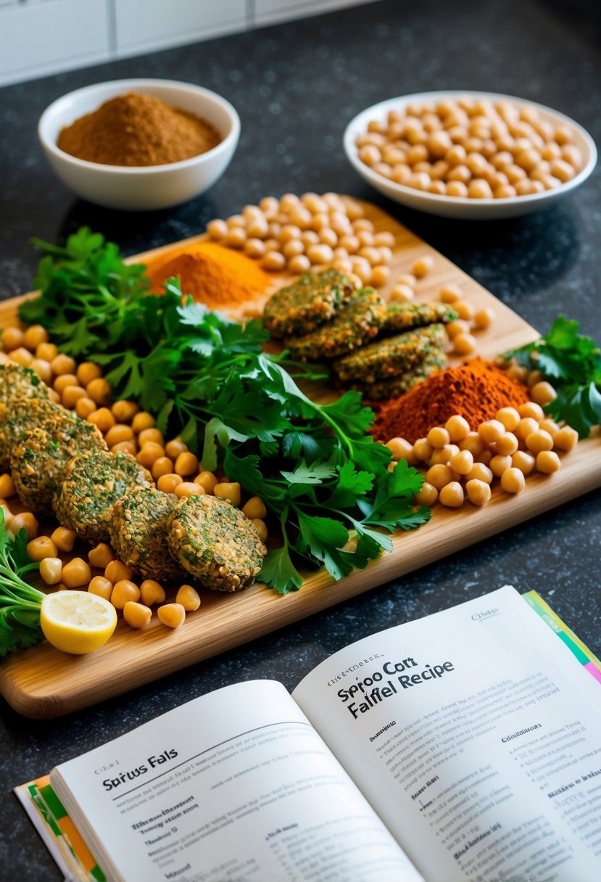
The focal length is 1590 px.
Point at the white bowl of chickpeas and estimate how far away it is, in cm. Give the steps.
Location: (469, 152)
Endpoints: (343, 143), (596, 162)
Size in the image = √((596 − 343)² + (162 − 143)²) = 254 px
Physical size ≈ 17.2 cm
Depth = focal length × physical size ÷ size in the image = 1590 × 17.2 ÷ 254 = 107.7 cm
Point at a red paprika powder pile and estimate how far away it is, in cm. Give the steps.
Location: (446, 400)
Endpoints: (372, 425), (519, 383)
Size in the image = √((519 − 372)² + (425 − 383)²) = 153 px
Physical size ≈ 8.6 cm
Depth = focal length × physical size ÷ size in the image = 1590 × 8.6 ÷ 153 = 89.4 cm
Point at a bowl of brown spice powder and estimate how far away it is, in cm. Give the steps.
Location: (140, 141)
Endpoints: (41, 145), (237, 139)
Size in the image = √((237 − 41)² + (145 − 139)²) = 196 px
Physical size ≈ 12.8 cm
Depth = focal length × physical size ÷ size in the image = 1590 × 12.8 ÷ 196 = 103.8 cm
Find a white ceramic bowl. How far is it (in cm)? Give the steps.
Location: (460, 202)
Endpoints: (346, 151), (589, 174)
Size in the image = √((589 − 346)² + (174 − 151)²) = 244 px
Physical size ≈ 16.2 cm
Depth = focal length × physical size ÷ size in the image = 1590 × 16.2 ÷ 244 = 105.6 cm
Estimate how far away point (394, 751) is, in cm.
75.9
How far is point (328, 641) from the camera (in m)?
0.82
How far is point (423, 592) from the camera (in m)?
0.85
